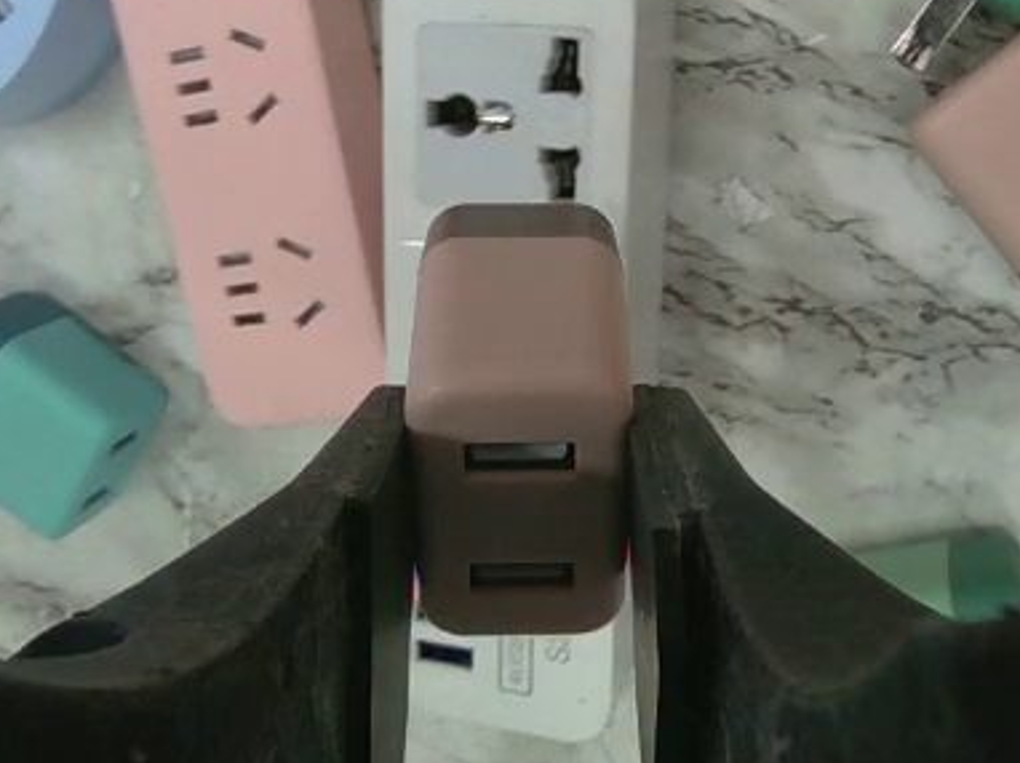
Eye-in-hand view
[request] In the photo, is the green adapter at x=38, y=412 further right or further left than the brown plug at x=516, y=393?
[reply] left
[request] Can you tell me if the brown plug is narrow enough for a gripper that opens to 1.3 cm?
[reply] no
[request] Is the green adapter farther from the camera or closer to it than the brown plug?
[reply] farther
